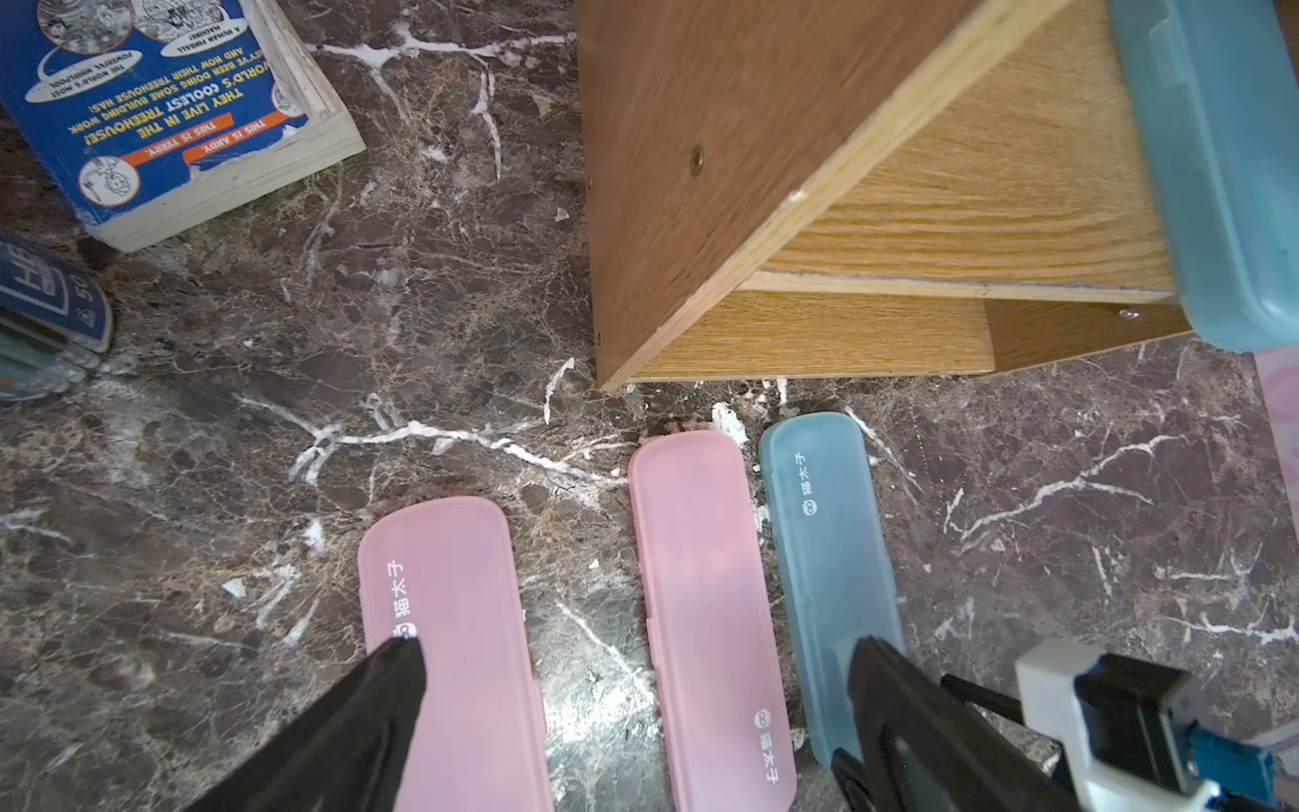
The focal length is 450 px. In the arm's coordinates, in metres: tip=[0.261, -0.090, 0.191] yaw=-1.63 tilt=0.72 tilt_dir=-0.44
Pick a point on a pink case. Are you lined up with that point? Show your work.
Pink case: pixel (692, 511)
Spot straight below the gripper: (539, 557)
Offset right in the image ≈ 0.090 m
Offset up in the image ≈ 0.024 m
Image right, in the arm's axes = (cos(yaw), sin(yaw)) = (cos(-1.63), sin(-1.63)) = (-0.059, -0.998)
Image up, in the arm's axes = (-sin(yaw), cos(yaw)) = (0.998, -0.059)
Move = offset right × image right + offset up × image up = 0.090 × (-0.059, -0.998) + 0.024 × (0.998, -0.059) = (0.019, -0.091) m
New position = tip + move = (0.261, -0.090) + (0.019, -0.091) = (0.280, -0.181) m
Distance to move = √(0.019² + (-0.091)²) = 0.093 m
Lined up (within 0.02 m)? 0.093 ≥ 0.02, so no
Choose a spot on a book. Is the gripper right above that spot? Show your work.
Book: pixel (173, 105)
Spot straight below the gripper: (539, 557)
Offset right in the image ≈ -0.189 m
Offset up in the image ≈ 0.212 m
Image right, in the arm's axes = (cos(yaw), sin(yaw)) = (cos(-1.63), sin(-1.63)) = (-0.059, -0.998)
Image up, in the arm's axes = (-sin(yaw), cos(yaw)) = (0.998, -0.059)
Move = offset right × image right + offset up × image up = -0.189 × (-0.059, -0.998) + 0.212 × (0.998, -0.059) = (0.223, 0.176) m
New position = tip + move = (0.261, -0.090) + (0.223, 0.176) = (0.484, 0.086) m
Distance to move = √(0.223² + 0.176²) = 0.284 m
Lined up (within 0.02 m)? 0.284 ≥ 0.02, so no
